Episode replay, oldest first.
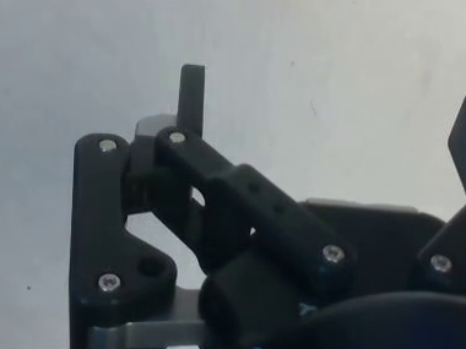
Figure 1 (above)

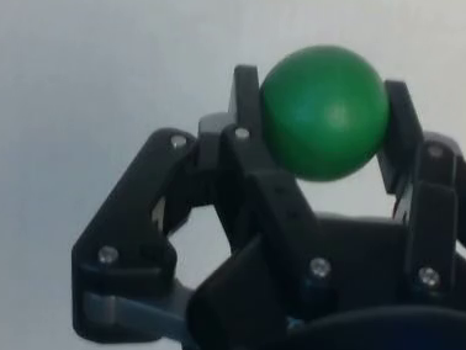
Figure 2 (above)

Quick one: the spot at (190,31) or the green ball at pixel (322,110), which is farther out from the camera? The spot at (190,31)
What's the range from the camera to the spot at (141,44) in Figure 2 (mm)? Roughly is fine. About 480 mm
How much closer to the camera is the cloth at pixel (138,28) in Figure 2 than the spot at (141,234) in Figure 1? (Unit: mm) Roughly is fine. 77 mm
